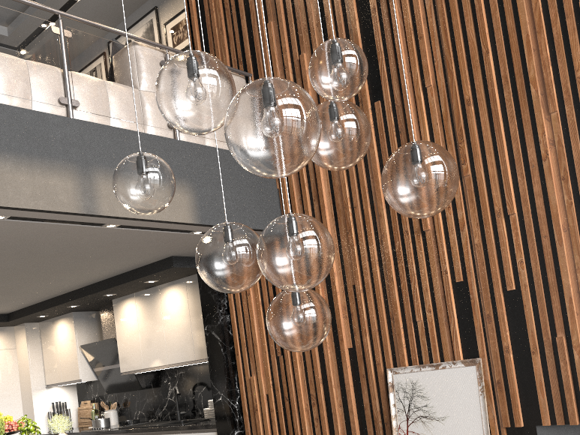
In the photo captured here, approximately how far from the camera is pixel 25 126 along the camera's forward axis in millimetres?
3946

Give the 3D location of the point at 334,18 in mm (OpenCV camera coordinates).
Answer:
(331, -1459, 5183)

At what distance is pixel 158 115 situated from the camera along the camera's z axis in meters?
4.81

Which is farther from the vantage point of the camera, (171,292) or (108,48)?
(171,292)

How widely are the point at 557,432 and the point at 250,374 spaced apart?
2598mm

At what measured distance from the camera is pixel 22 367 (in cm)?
811

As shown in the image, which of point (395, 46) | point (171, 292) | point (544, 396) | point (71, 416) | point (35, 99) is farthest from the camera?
point (71, 416)

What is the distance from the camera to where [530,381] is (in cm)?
387

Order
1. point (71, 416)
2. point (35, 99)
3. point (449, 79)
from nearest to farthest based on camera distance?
point (35, 99), point (449, 79), point (71, 416)

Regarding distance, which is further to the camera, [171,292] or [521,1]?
[171,292]

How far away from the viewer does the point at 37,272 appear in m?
5.64

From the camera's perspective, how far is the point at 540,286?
153 inches

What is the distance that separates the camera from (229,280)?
211 cm

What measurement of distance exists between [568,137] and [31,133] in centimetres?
311

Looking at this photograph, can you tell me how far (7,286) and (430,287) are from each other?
3.96 m

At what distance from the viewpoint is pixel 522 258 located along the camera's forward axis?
3.97 m

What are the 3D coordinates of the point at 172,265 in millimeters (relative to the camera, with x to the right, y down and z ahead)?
(-1021, 414, 5707)

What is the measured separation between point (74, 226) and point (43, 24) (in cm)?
125

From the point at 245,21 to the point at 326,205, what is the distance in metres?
1.84

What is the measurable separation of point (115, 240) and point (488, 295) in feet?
8.72

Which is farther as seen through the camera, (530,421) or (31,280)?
(31,280)

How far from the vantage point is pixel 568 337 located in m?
3.75

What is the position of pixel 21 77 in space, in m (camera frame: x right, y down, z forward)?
(-1.60, -0.82, 4.11)
